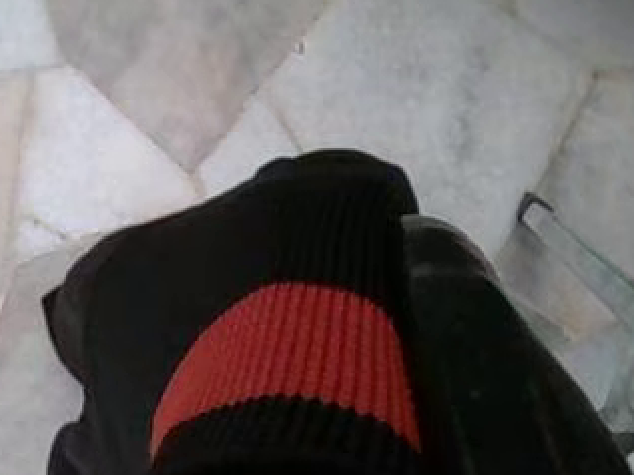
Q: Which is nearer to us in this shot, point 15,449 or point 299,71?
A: Point 15,449.
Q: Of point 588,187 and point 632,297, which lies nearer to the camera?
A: Point 632,297.
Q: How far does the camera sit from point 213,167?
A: 71.4 cm.
